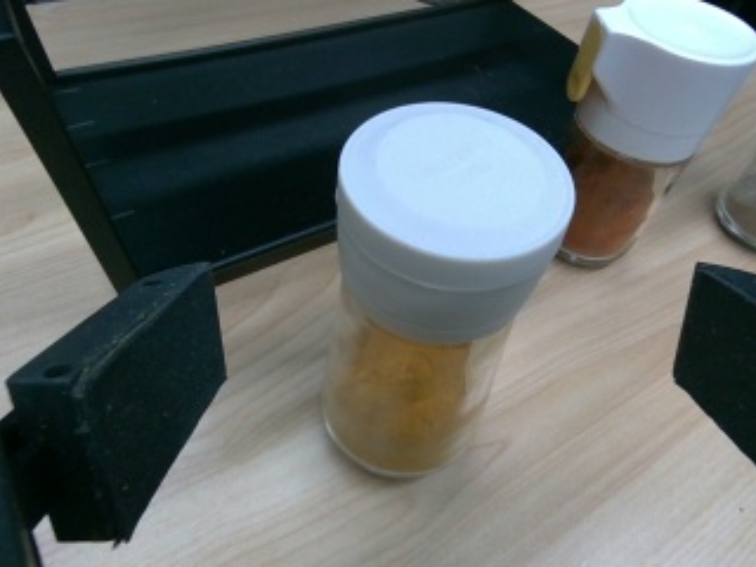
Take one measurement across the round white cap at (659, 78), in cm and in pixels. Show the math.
True span: about 5.7 cm
Edges: (593, 68), (735, 91)
Span in pixels = sqrt((735 - 593)^2 + (91 - 68)^2) = 144 px
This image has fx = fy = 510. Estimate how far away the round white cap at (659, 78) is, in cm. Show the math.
Distance = focal length * true span / span in pixels = 510 * 5.7 / 144 = 20.2 cm
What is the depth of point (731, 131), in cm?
41.1
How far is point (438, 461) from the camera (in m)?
0.20
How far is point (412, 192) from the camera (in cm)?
11.5
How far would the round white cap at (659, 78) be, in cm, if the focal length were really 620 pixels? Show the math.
Distance = focal length * true span / span in pixels = 620 * 5.7 / 144 = 24.5 cm
